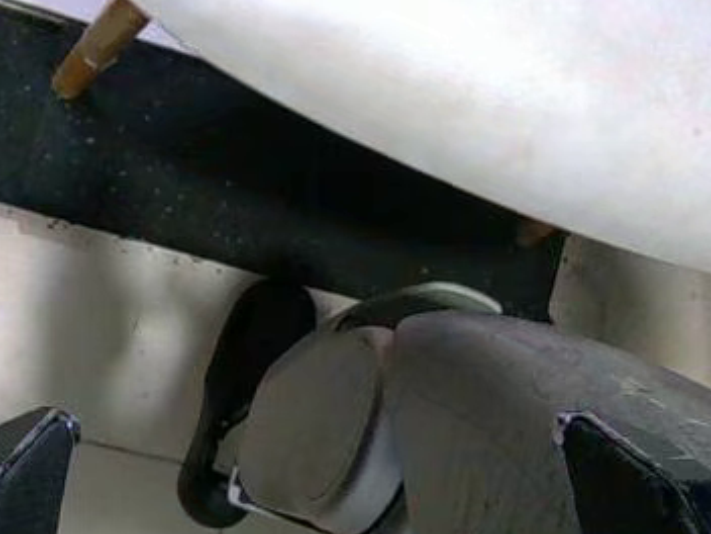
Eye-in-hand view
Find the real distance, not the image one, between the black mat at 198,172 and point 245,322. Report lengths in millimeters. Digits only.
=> 118
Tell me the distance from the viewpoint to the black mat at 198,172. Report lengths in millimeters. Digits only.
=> 602
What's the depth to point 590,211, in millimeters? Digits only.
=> 235
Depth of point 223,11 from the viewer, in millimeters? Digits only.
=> 194
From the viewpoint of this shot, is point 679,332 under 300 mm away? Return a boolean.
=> False
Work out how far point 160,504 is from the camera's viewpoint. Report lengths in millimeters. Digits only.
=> 623
